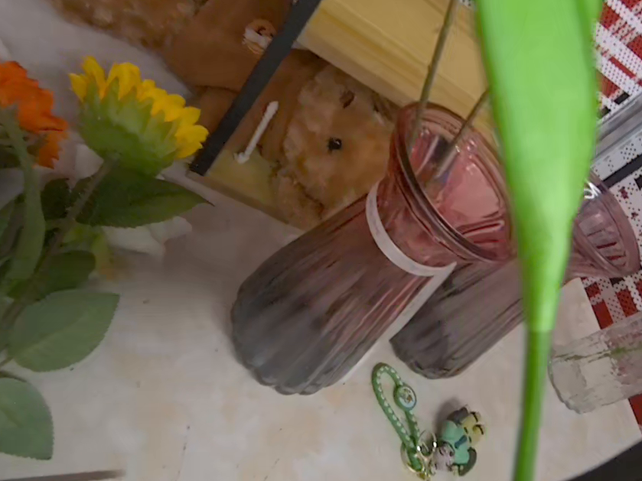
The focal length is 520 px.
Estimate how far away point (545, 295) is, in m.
0.10
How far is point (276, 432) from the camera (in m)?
0.38
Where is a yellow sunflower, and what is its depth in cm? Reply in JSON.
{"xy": [139, 127], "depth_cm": 32.9}
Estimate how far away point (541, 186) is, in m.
0.09
